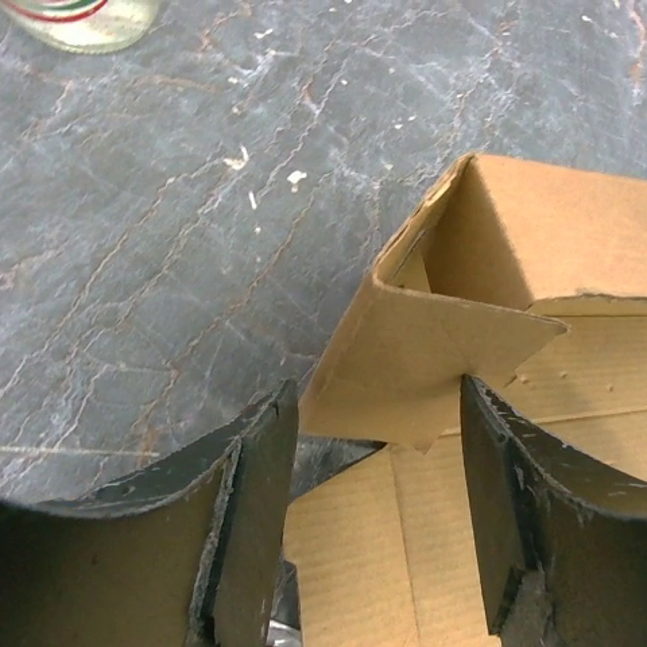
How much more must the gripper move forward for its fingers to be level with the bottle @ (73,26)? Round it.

0.12 meters

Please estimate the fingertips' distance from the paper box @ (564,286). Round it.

0.06 meters

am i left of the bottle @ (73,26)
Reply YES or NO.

NO

